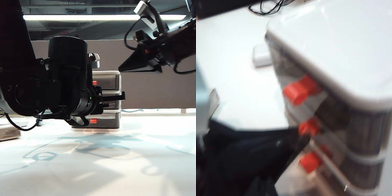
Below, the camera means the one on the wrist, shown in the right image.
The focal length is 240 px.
If I want the fingers aimed exactly at the drawer @ (368, 46), how do I shift them without going forward? Report lengths in cm. Reply in plain English.
The move is 6.2 cm to the right and 2.4 cm up.
Which side of the fingers is the small white oval case @ (262, 55) on, and how far over? Report lengths in cm. Reply in plain English.
4.2 cm to the left to line up with the small white oval case @ (262, 55).
The drawer @ (368, 46) — how far ahead of the fingertips along the approach axis? Report lengths in cm. Reply in plain English.
Roughly 9.4 cm.
What is the depth gap between the gripper fingertips and the small white oval case @ (262, 55), along the approach direction only? Report lengths in cm. Reply in plain English.
Something like 34.2 cm.
